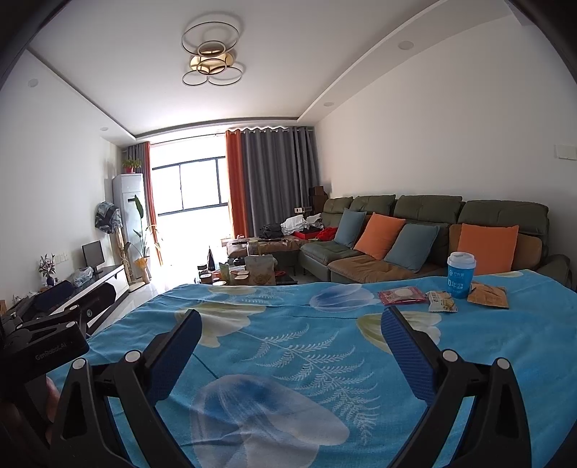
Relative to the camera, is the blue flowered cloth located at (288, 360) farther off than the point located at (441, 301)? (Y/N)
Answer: N
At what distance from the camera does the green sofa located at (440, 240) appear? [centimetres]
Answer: 128
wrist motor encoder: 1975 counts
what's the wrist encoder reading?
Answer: The wrist motor encoder reads 1975 counts.
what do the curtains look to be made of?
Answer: They look like they're made of fabric.
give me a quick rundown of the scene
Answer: It's a living room seen from over a table with a blue leaf- and flower-print cloth, with a blue cup and a few small packets on it. A long dark green and brown sofa with orange and blue-grey cushions runs along the right wall. A bright window with grey and orange curtains is at the back, and black gripper parts show in the foreground.
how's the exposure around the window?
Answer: Blown out, very bright
